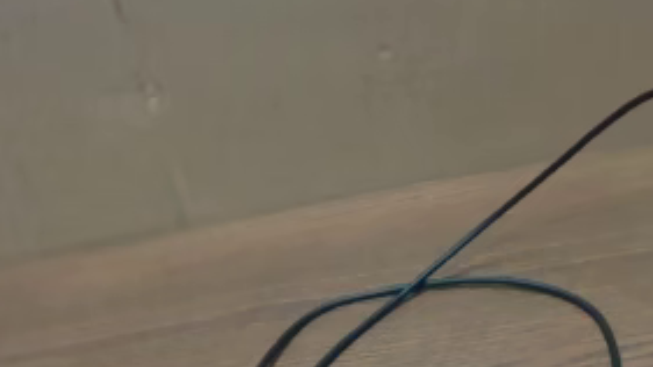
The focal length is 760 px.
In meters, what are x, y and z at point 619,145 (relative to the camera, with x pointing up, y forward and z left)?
(0.031, 0.606, -0.238)

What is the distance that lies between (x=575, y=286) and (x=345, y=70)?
0.256 metres

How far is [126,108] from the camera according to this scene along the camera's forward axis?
0.624 meters

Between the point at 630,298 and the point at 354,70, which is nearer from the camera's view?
the point at 630,298

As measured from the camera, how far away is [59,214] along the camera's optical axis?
663 mm

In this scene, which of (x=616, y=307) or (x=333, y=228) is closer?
(x=616, y=307)

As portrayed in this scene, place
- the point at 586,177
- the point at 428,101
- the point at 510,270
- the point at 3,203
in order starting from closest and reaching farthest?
the point at 510,270
the point at 586,177
the point at 428,101
the point at 3,203

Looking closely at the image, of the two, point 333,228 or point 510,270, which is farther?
point 333,228

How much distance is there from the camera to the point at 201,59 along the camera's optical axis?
606 millimetres

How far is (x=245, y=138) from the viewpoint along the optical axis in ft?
2.059

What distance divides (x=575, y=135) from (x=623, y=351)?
0.874 ft

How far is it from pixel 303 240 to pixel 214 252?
0.241 feet

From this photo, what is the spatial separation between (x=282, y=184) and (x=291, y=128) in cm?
5.0

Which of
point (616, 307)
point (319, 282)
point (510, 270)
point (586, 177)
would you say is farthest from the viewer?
point (586, 177)

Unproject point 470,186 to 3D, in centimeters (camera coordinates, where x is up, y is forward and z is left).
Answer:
(-0.3, 60.3, -11.6)

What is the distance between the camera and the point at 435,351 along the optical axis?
41.7 cm

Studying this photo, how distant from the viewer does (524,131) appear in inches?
24.07

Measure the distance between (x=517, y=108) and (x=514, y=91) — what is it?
0.014 meters

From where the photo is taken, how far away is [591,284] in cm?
44.2

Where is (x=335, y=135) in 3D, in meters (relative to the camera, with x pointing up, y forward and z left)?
(0.038, 0.622, -0.008)

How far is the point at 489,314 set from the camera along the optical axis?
438 millimetres

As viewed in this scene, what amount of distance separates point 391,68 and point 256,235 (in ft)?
0.561

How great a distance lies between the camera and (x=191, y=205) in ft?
2.141
